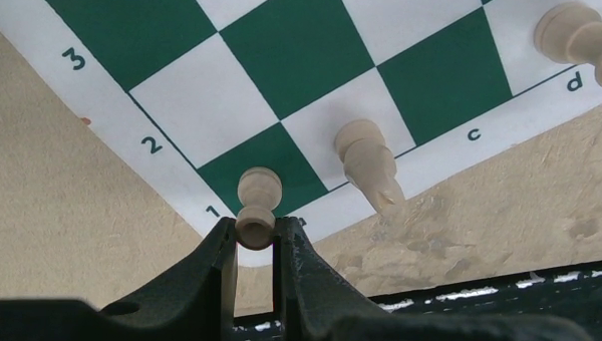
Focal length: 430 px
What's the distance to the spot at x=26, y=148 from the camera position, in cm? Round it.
15 cm
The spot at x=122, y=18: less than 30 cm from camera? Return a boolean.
true
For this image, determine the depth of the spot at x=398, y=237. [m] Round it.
0.19 m
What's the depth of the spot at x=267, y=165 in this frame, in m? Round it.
0.16 m
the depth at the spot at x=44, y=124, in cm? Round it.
14 cm
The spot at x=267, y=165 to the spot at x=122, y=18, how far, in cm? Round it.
7 cm
